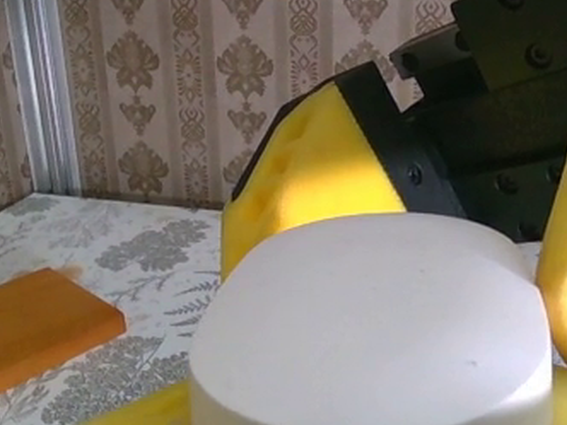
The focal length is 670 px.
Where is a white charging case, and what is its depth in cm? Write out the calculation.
Location: (371, 354)
Edges: (190, 394), (550, 394)
Size in the image = 550 - 190 = 360 px
Real size: about 3.5 cm
Depth = focal length * real size / size in the image = 670 * 3.5 / 360 = 6.5 cm
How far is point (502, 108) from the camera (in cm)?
16.6
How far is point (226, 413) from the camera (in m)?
0.061
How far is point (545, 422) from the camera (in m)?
0.066
